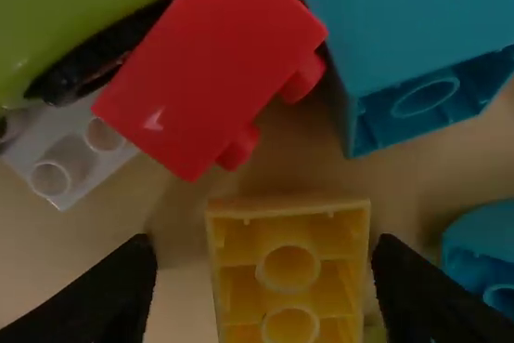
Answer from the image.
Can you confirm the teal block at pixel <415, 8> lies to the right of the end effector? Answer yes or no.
Yes.
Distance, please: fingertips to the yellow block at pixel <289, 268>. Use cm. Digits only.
1.8
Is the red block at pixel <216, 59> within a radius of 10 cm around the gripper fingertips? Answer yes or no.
Yes.
